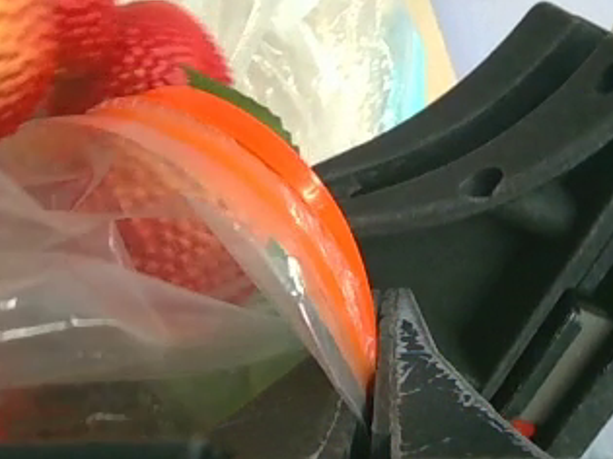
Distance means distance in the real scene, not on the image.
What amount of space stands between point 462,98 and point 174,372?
8.8 centimetres

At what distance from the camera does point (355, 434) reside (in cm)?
8.3

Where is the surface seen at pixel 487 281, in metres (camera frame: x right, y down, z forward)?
(0.038, 0.011, 0.157)

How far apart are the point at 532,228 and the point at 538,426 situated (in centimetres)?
4.4

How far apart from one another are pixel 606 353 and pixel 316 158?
283 millimetres

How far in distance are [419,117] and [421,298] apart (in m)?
0.042

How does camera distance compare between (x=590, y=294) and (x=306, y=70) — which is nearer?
(x=590, y=294)

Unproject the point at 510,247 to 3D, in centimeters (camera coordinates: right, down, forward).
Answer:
(4.2, 0.4, 15.4)

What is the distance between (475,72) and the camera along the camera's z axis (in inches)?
6.76

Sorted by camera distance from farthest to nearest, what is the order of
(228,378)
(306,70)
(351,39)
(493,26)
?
(493,26) > (351,39) > (306,70) > (228,378)

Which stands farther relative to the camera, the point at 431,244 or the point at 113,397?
the point at 431,244

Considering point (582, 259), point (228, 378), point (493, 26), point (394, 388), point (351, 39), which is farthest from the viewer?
point (493, 26)

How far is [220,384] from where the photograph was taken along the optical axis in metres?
0.122

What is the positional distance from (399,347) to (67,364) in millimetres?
52

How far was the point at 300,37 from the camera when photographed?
418 millimetres

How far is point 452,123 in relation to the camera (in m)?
0.164

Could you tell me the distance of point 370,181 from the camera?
16.4cm

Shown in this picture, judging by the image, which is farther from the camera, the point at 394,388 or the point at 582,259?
the point at 582,259

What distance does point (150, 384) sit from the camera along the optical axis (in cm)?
12.3

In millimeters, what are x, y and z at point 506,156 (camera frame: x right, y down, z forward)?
(40, -14, 146)

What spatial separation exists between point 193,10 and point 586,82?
0.670ft

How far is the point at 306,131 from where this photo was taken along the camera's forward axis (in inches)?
16.10

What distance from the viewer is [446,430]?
0.081 meters
